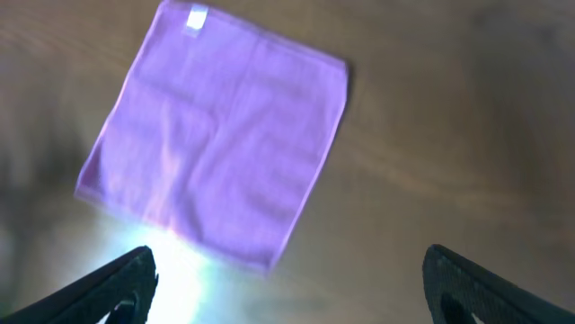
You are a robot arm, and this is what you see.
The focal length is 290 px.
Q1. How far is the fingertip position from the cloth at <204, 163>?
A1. 12.7 in

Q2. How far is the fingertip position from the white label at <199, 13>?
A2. 16.4 in

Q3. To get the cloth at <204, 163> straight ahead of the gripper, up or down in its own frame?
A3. down

